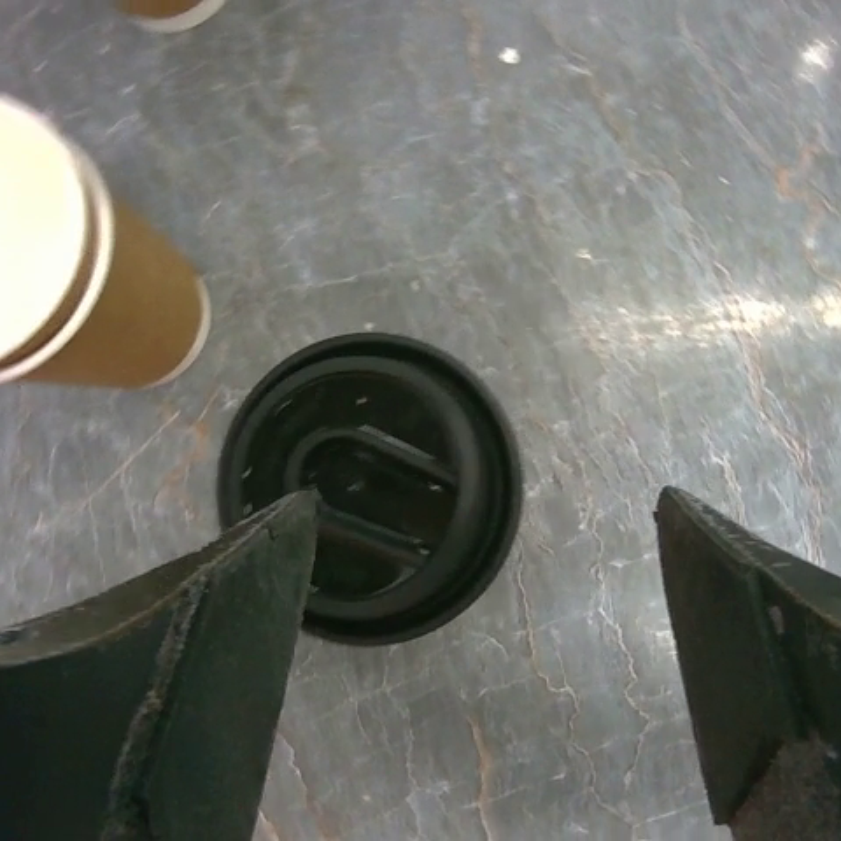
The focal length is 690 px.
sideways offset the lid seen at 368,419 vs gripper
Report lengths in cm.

left: 3.2

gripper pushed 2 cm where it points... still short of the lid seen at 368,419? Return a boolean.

true

